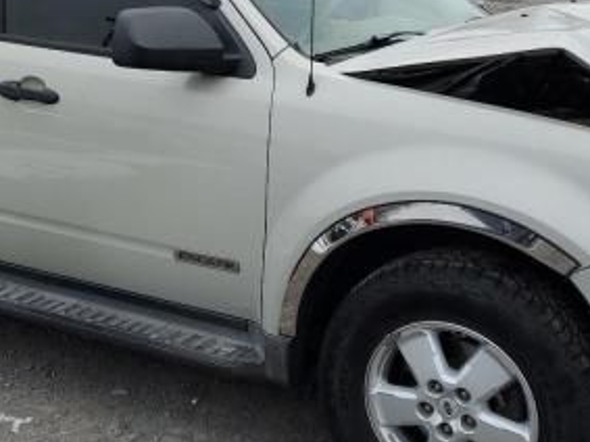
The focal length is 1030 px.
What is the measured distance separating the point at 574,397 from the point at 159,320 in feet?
4.50

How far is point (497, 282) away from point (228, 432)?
132cm

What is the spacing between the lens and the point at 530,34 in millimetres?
2925

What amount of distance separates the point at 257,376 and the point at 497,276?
34.3 inches

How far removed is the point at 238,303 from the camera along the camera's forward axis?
3.26 meters

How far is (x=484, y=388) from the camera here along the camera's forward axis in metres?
2.89

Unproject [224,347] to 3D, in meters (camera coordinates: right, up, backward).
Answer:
(-0.22, -0.40, -3.29)

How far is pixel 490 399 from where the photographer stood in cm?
292

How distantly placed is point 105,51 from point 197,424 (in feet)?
4.49

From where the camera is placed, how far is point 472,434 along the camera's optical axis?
2.94 metres

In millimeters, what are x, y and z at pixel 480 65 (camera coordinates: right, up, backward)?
(515, 433, -2875)

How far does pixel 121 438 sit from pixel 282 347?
2.66ft

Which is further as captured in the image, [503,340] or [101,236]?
[101,236]

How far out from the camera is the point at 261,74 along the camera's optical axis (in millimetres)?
3093

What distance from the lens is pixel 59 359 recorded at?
14.0 feet

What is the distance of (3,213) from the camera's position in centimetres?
370

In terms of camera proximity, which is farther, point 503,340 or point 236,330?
point 236,330

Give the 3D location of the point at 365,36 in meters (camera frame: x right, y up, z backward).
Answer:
(0.23, 0.61, -3.41)

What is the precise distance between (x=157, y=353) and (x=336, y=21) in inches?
49.0

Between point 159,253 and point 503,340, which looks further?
point 159,253

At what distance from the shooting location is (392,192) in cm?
286
